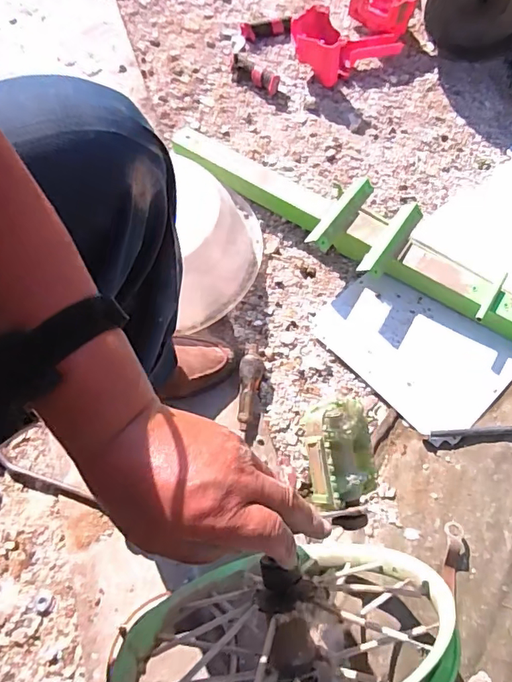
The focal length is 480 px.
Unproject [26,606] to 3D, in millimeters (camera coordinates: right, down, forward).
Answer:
(-284, 337, 647)

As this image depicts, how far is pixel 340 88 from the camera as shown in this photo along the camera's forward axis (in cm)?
99.0

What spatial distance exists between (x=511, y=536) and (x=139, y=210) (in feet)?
1.977

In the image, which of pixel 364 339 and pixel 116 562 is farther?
pixel 364 339

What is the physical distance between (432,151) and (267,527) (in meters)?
0.866

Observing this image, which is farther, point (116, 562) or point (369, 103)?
point (369, 103)

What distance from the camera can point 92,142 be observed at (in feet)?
1.121

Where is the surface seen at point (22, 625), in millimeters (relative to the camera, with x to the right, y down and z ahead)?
(-286, 355, 638)

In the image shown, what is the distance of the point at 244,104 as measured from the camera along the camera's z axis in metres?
1.006

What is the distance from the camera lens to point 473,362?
2.346 feet

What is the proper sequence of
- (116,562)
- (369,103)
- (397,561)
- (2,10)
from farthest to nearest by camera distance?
(2,10) → (369,103) → (116,562) → (397,561)

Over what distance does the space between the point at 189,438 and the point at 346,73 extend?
3.226ft

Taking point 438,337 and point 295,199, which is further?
point 295,199

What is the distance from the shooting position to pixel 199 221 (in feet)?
2.447

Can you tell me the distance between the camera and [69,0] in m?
1.174

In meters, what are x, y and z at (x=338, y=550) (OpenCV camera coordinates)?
(0.105, 0.263, 0.594)

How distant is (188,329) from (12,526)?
1.182 feet

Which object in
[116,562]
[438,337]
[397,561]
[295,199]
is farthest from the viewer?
[295,199]

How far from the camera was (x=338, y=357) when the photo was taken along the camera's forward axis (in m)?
0.753

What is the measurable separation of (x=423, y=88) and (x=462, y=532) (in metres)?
0.878

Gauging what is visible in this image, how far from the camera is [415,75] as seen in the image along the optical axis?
99.2 cm

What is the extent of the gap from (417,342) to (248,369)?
273 mm

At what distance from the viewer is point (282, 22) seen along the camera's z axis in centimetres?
107.0
